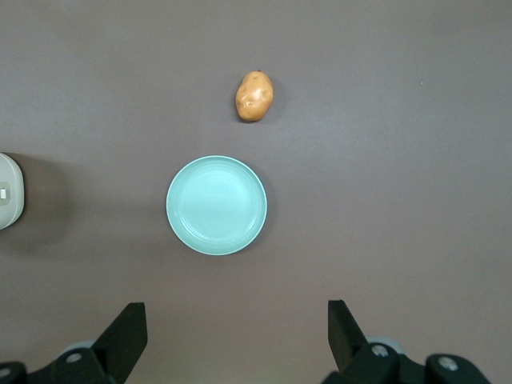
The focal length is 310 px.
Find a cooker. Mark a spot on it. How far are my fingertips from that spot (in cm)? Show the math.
Where the fingertips would meet: at (240, 298), depth ≈ 15.5 cm
Cooker: at (9, 202), depth ≈ 57.2 cm
Forward = object depth - fingertip depth = 57.2 - 15.5 = 41.7 cm
Right of the fingertips ≈ -46.0 cm
Down from the fingertips ≈ -3.4 cm
Distance = sqrt(forward^2 + right^2 + down^2) = sqrt(41.7^2 + (-46.0)^2 + (-3.4)^2) = 62.2 cm
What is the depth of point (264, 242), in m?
0.639
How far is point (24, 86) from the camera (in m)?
0.605
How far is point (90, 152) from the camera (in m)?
0.619
